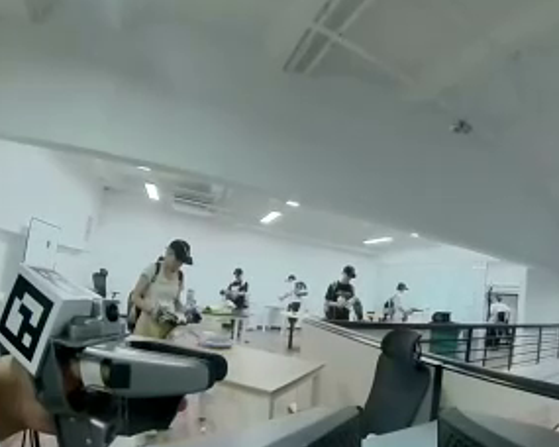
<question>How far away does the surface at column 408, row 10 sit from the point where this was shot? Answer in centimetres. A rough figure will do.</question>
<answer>201 cm</answer>
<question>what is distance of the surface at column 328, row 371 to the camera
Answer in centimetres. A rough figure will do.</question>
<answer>207 cm</answer>
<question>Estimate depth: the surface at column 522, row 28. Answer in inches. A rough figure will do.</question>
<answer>65 in</answer>
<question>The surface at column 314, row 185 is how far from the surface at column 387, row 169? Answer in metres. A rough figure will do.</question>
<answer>0.87 m</answer>
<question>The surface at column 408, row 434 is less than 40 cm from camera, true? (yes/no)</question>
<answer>no</answer>
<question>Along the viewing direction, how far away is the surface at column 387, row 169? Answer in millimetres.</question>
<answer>3123 mm</answer>
